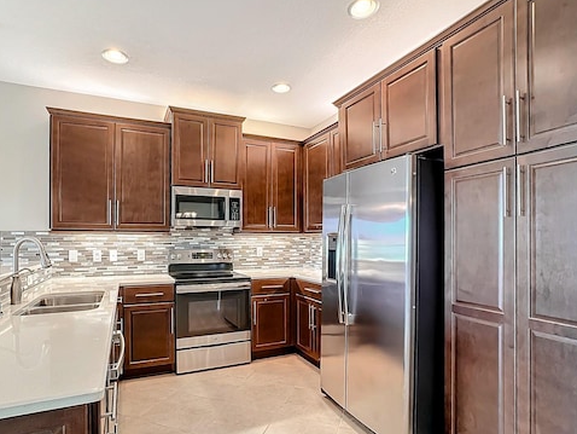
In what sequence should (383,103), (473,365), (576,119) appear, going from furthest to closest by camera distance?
(383,103)
(473,365)
(576,119)

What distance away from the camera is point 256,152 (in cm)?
390

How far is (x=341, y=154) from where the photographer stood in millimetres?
2893

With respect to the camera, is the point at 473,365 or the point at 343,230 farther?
the point at 343,230

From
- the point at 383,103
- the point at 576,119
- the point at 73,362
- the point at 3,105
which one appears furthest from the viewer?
the point at 3,105

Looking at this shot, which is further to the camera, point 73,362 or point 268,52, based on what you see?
point 268,52

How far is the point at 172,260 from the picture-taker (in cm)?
356

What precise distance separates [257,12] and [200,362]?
2.94m

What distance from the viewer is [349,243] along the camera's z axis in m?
2.41

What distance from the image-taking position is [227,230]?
12.7 ft

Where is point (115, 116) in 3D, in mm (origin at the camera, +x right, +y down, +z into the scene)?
(-1724, -982, 3254)

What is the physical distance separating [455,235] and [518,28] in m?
1.04

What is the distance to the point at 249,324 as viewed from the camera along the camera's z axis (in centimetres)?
340

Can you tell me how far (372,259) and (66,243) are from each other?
2881 millimetres

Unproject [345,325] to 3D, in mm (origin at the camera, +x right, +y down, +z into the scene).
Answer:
(413, 805, 2425)

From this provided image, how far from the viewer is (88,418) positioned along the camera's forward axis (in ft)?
2.86

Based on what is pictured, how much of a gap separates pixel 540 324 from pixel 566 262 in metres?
0.31

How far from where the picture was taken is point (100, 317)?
1.64 m

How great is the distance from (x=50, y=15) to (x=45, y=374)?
89.0 inches

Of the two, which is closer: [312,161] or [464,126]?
[464,126]

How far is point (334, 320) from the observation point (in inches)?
101

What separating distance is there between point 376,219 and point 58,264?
9.73 feet

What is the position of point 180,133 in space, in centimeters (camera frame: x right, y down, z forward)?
(-111, -83, 337)
